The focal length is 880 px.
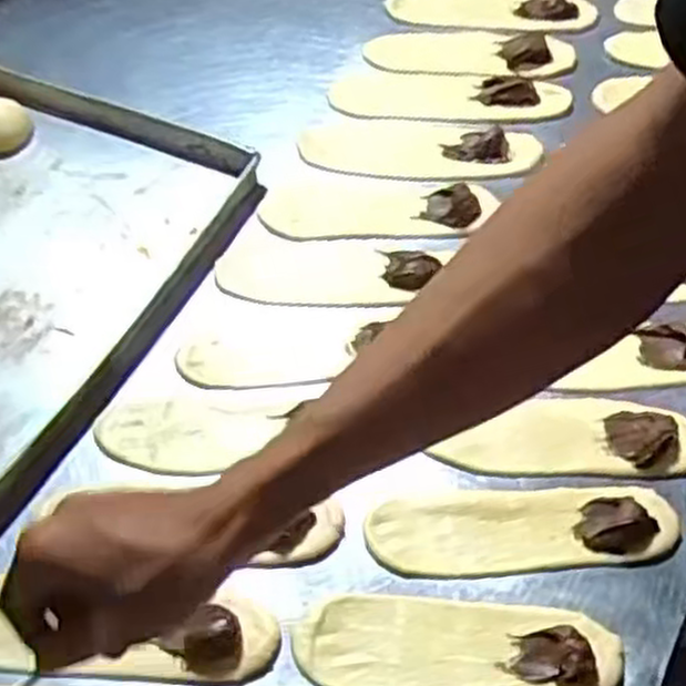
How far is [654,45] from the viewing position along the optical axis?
2.921 feet

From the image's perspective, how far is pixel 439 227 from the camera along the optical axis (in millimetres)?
763

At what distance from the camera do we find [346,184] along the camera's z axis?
800 millimetres

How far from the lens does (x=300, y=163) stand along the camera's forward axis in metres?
0.810

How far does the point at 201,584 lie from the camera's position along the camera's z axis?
1.328 ft

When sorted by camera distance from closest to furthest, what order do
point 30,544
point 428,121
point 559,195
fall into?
point 559,195
point 30,544
point 428,121

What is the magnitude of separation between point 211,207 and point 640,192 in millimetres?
489

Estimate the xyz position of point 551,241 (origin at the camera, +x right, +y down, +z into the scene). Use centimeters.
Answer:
(8.9, -4.3, 37.9)

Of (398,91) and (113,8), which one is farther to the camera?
(113,8)

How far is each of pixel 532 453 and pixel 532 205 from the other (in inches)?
10.88

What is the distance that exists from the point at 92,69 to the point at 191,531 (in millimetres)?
636

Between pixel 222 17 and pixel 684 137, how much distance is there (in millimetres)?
672

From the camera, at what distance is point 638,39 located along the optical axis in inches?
34.92

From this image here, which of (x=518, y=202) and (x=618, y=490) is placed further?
(x=618, y=490)

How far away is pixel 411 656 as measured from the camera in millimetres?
538

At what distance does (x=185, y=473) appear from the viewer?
2.071 ft

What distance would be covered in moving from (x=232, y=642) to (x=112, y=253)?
36.5 centimetres

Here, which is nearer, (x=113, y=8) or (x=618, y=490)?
(x=618, y=490)

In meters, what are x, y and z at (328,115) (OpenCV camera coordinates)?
(-0.012, -0.207, 0.842)

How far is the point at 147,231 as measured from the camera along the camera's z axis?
2.542 ft

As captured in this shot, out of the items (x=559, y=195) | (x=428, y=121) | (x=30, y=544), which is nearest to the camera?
(x=559, y=195)

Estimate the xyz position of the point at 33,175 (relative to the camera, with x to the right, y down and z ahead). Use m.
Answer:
(-0.269, -0.144, 0.807)

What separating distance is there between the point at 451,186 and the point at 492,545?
32.9 cm
